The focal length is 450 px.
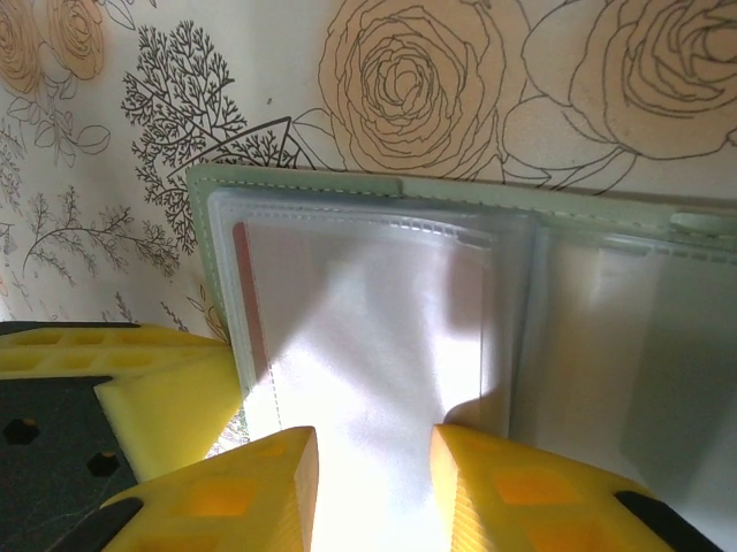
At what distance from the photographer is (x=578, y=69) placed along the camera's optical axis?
0.214 ft

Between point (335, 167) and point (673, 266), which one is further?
point (335, 167)

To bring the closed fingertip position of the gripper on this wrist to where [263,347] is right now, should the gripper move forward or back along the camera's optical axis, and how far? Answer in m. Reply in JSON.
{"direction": "forward", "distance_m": 0.019}

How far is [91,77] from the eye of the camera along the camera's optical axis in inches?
5.05

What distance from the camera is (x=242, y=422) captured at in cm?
14.8

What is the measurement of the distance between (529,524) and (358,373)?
49 mm

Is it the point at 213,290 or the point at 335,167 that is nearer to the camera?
the point at 335,167

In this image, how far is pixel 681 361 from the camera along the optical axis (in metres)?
0.069

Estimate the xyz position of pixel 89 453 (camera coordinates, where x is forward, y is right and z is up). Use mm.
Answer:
(98, -62, -39)

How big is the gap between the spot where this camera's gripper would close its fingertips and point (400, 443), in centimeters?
1.1

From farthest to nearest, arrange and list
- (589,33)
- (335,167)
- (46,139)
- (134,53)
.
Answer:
1. (46,139)
2. (134,53)
3. (335,167)
4. (589,33)

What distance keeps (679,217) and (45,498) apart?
131 millimetres

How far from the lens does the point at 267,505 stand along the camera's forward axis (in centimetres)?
6.1

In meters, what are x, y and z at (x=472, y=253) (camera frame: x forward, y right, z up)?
(0.075, 0.017, 0.004)

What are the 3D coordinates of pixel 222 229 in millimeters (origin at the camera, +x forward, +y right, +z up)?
(102, -34, 10)

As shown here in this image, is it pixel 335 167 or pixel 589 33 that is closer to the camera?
pixel 589 33

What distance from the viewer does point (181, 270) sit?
0.453ft

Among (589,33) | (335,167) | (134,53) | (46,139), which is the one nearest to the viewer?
(589,33)

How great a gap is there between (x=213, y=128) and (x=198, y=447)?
80mm

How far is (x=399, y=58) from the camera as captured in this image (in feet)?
0.258

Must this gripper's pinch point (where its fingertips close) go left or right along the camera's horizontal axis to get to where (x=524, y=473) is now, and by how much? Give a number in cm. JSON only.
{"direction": "right", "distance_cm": 2.3}

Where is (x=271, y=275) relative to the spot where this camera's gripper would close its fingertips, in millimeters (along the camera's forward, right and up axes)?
(7, -24, 36)

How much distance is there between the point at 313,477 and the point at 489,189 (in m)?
0.063

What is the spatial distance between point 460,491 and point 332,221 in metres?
0.052

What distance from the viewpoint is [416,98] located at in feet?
0.261

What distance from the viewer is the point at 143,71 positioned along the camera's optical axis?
4.55 inches

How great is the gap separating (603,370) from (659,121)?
4.0 centimetres
